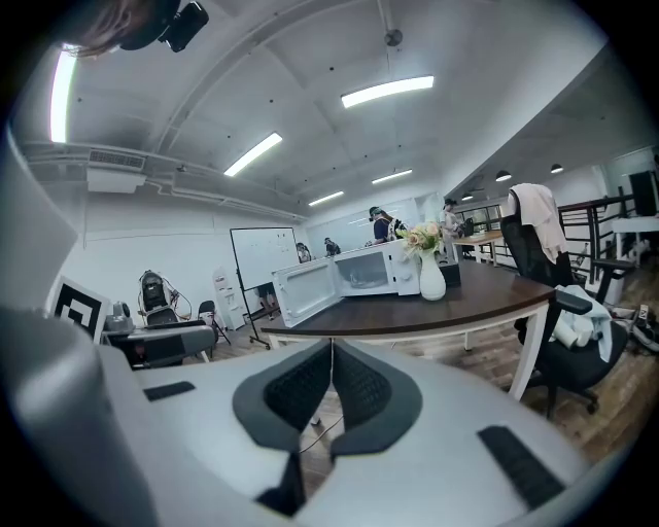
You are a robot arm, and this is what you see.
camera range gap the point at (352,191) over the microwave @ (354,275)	4.78 m
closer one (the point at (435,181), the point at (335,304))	the point at (335,304)
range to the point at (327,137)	3.21 m
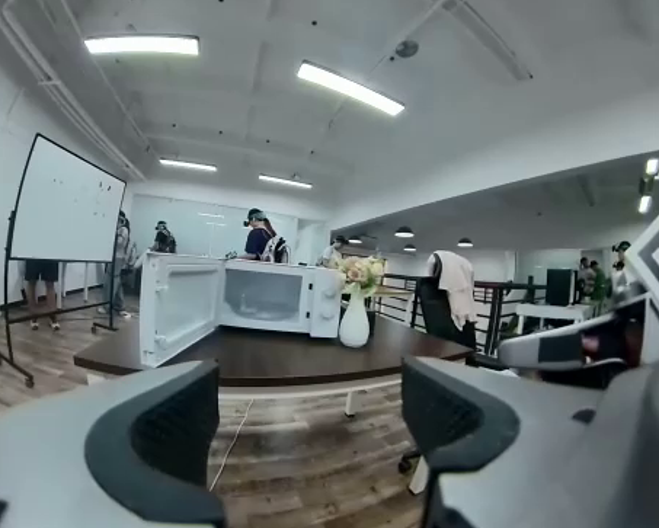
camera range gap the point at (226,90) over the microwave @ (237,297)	2.12 m
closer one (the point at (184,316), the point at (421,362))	the point at (421,362)
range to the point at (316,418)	1.36 m
